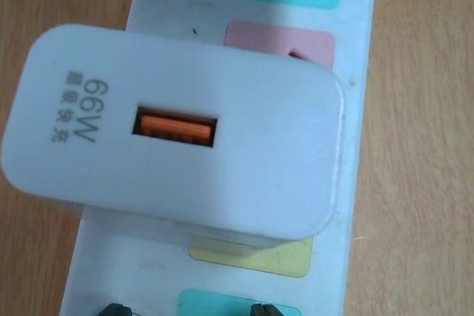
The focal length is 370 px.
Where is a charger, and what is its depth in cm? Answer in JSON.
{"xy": [180, 141], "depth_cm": 5.7}
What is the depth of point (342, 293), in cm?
10.0
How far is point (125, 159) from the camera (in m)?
0.054
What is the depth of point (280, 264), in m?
0.101
